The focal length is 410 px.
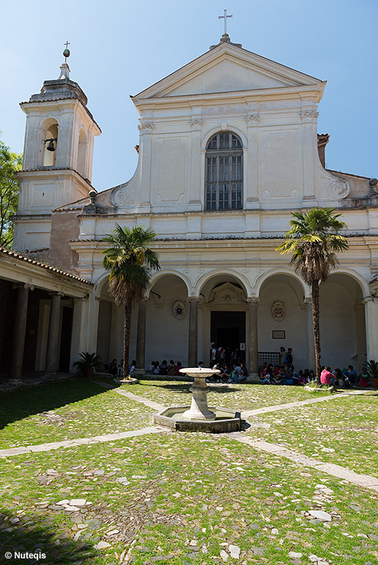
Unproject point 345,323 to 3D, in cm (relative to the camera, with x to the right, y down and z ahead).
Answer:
(804, 212, 2100)

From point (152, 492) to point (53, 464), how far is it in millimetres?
1757

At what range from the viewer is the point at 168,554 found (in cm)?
337

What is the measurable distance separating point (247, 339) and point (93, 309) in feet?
25.5

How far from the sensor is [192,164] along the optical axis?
21.0m

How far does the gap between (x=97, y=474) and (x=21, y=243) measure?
2287cm

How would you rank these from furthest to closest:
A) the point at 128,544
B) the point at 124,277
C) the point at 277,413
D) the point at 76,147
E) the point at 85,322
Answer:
the point at 76,147, the point at 85,322, the point at 124,277, the point at 277,413, the point at 128,544

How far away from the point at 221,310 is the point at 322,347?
18.2 feet

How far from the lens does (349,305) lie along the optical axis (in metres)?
21.1

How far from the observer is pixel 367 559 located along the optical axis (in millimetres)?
3340

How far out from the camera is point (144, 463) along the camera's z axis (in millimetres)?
5707

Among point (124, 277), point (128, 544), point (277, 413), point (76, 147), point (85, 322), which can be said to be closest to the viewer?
point (128, 544)

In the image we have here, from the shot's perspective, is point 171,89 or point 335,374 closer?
point 335,374

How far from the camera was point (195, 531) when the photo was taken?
12.3 ft

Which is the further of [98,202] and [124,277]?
[98,202]

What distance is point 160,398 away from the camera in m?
12.2

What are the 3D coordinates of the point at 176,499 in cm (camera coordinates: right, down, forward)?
(-13, 237, 446)

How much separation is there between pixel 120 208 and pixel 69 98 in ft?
30.1

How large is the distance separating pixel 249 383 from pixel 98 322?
904 centimetres

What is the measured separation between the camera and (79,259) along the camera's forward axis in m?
21.0

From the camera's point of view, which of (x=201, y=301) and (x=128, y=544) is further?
(x=201, y=301)

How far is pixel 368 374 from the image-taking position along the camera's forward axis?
16.9 metres

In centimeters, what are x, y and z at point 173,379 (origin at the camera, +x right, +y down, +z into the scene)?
(-69, 426, 1788)
